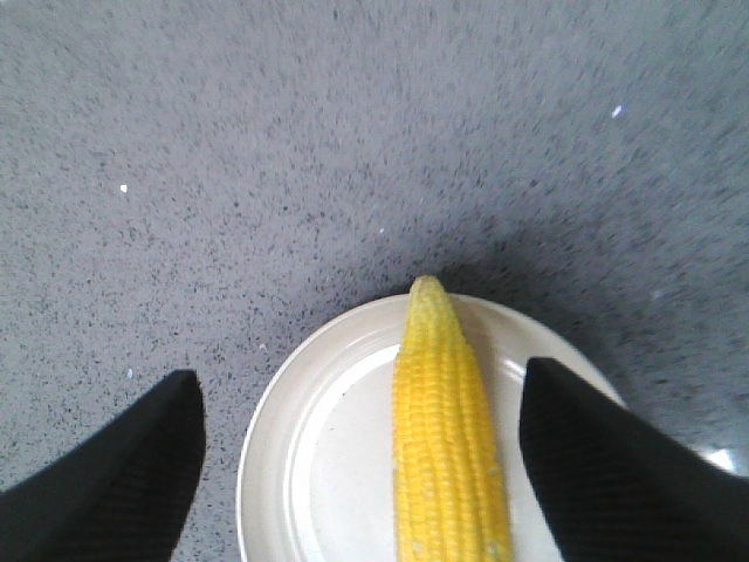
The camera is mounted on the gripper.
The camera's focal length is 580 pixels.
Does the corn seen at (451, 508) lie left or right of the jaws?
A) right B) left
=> A
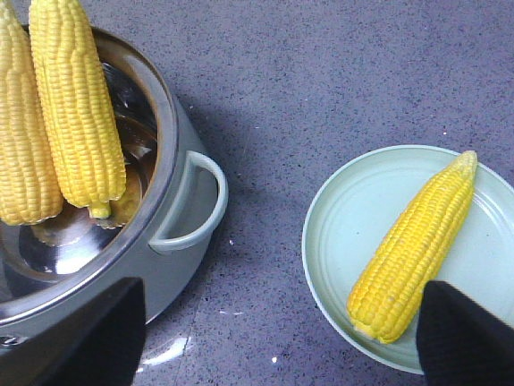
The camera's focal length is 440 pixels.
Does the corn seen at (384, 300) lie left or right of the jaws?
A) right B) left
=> A
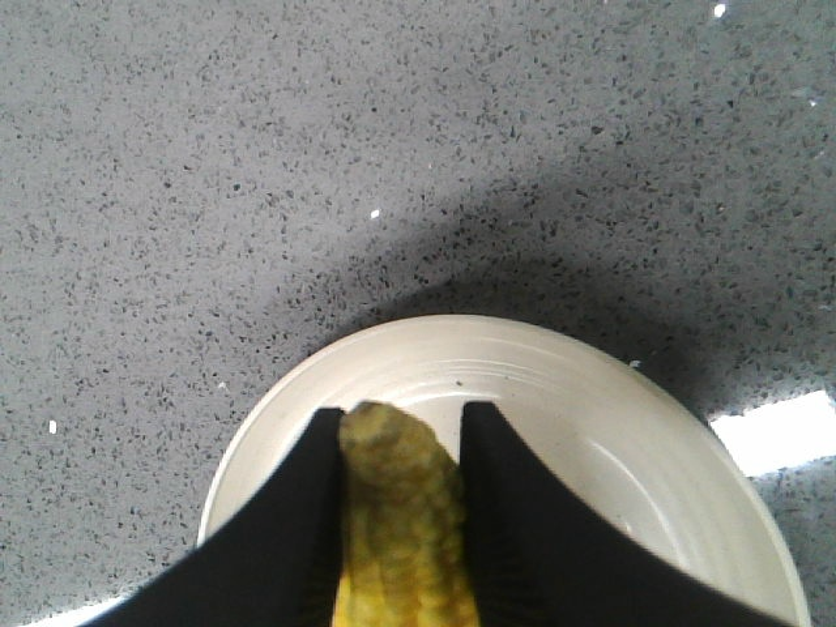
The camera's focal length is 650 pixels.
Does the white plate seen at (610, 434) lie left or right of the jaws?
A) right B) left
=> A
